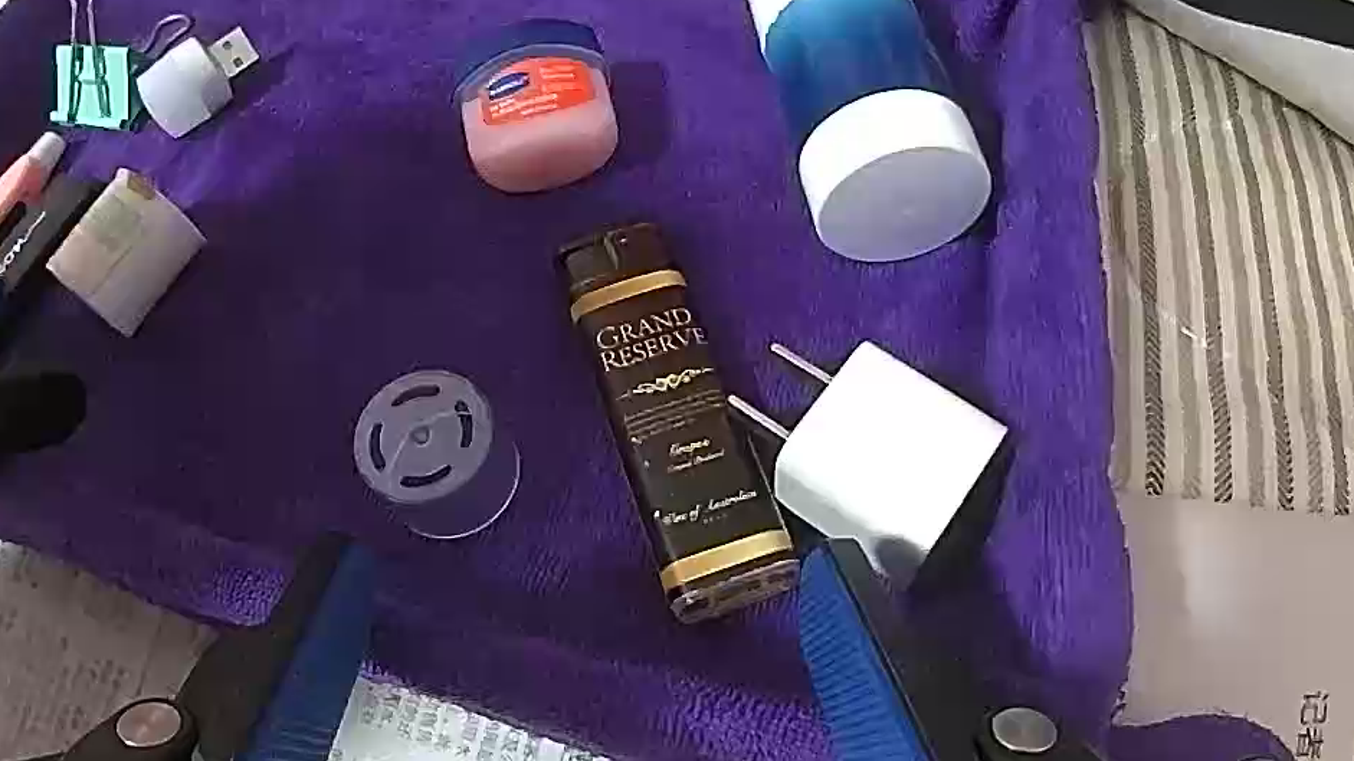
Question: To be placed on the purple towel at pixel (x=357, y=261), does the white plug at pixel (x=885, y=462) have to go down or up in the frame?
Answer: Up.

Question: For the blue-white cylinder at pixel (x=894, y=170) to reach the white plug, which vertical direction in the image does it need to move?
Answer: Down.

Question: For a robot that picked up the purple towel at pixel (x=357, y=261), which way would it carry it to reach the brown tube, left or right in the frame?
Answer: Right.

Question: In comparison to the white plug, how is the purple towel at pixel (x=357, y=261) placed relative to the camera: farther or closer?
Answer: Farther.

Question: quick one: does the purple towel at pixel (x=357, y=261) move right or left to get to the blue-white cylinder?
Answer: Right.

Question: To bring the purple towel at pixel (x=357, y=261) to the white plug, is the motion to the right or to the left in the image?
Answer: Right.

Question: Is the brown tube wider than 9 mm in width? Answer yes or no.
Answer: Yes.

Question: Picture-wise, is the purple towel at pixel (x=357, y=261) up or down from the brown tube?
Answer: Up.

